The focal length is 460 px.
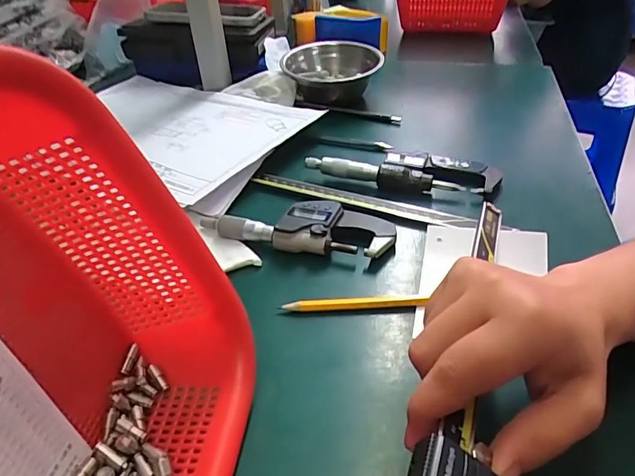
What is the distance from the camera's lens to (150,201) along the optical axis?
22.6cm

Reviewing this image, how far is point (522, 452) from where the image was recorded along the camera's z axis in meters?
0.18

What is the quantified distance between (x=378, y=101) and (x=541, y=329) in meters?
0.51

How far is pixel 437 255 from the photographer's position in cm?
35.3

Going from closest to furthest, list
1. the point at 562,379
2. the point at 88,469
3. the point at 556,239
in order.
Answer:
1. the point at 562,379
2. the point at 88,469
3. the point at 556,239

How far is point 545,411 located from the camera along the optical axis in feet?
0.60

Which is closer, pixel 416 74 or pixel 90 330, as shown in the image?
pixel 90 330

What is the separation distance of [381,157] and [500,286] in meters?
0.31

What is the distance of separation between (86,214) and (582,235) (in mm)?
348

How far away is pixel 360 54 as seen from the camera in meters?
0.58

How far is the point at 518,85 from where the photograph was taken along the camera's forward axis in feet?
3.07

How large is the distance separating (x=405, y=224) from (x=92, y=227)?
9.71 inches

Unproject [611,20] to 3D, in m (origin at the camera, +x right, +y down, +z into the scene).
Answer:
(0.662, -0.489, 1.003)

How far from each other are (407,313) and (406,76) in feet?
1.43

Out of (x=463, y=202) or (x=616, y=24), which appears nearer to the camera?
(x=463, y=202)

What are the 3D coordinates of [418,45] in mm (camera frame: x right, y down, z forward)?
(165, -312, 734)

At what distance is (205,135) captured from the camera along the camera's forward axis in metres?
0.49

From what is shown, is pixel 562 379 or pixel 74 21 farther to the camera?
pixel 74 21

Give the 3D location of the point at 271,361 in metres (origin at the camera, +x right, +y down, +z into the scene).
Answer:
(-0.030, 0.080, 0.298)

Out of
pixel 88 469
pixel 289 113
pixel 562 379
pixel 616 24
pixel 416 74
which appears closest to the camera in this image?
pixel 562 379

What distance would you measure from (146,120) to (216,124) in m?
0.08

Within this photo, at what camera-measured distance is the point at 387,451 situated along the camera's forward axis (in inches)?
9.59

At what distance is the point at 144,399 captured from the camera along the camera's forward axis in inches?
10.50
